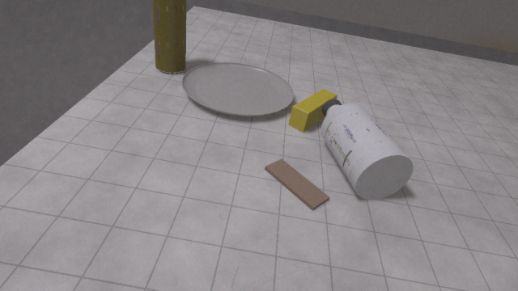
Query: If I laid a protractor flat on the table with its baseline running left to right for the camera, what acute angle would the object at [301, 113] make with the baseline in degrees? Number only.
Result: 51
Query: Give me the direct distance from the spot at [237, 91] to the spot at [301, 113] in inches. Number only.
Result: 5.3
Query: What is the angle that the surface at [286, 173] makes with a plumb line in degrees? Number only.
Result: 90
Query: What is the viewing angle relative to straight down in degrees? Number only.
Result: 54
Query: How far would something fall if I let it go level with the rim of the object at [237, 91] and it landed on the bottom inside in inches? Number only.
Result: 0.4
